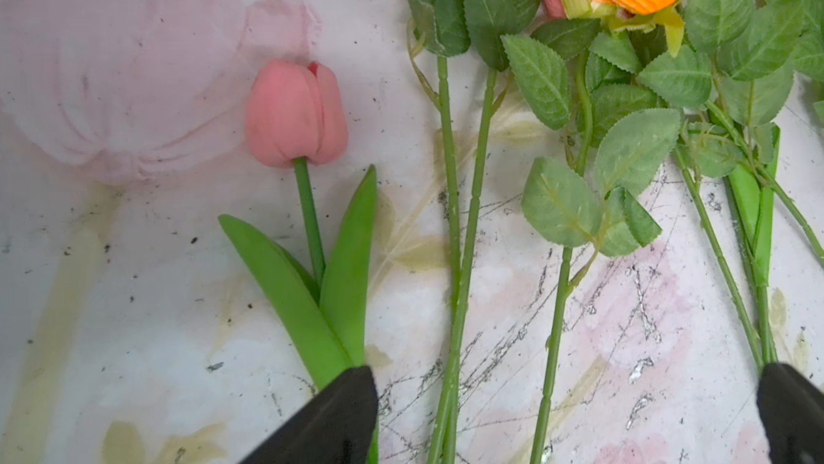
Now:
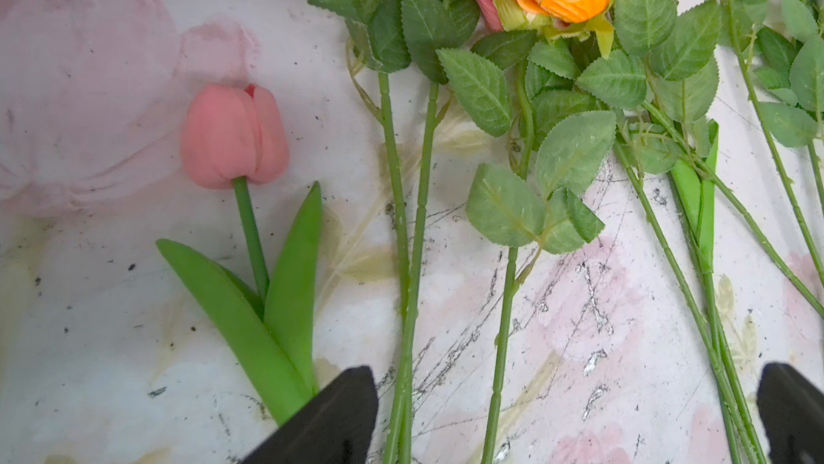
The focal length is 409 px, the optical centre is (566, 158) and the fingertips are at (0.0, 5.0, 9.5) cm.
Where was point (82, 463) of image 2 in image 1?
[144, 431]
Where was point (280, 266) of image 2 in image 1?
[336, 249]
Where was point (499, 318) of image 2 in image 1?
[550, 319]
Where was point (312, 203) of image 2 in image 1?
[368, 187]
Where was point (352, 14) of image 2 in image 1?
out of view
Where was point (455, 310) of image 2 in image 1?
[503, 306]
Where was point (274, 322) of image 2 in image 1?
[328, 305]
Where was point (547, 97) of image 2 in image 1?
[607, 91]
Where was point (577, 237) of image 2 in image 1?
[632, 240]
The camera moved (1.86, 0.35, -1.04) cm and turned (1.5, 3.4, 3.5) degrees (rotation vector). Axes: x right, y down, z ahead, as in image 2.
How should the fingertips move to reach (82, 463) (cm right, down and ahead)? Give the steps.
Same point in image 1: (144, 431)
Lens distortion: small
Without the rotation = (144, 431) rotated by (-1.5, -3.4, -3.5) degrees = (101, 494)
Parallax in y = 494 − 463 = 31 px
Pixels from centre = 494 − 158 = 336 px
Depth = (focal length × move down − pixels from centre × move ahead) / parallax = (409 × 0.35 − 336 × (-1.04)) / 31 = (143.15 − (-349.44)) / 31 = 492.59 / 31 = 15.9 cm
Right of the camera ≈ -18.8 cm
Down from the camera ≈ 11.2 cm
From the fingertips = (right, down, depth) − fingertips = (-18.8, 11.2, 15.9) − (0.0, 5.0, 9.5) = (-18.8, 6.2, 6.4) cm
If I closed now, would that point be between the fingertips? no
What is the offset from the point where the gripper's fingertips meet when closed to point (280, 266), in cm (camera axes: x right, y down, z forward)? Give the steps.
Same point in image 1: (336, 249)
Lens distortion: small
Without the rotation = (336, 249) rotated by (-1.5, -3.4, -3.5) degrees = (308, 279)
Parallax in x = 308 − 280 = 28 px
Pixels from centre = 308 − 566 = -258 px
Depth = (focal length × move right − pixels from centre × move ahead) / parallax = (409 × 1.86 − (-258) × (-1.04)) / 28 = (760.74 − 268.32) / 28 = 492.42 / 28 = 17.6 cm
Right of the camera ≈ -12.3 cm
Down from the camera ≈ 4.4 cm
From the fingertips = (right, down, depth) − fingertips = (-12.3, 4.4, 17.6) − (0.0, 5.0, 9.5) = (-12.3, -0.6, 8.1) cm
If I closed now, would that point be between the fingertips? no
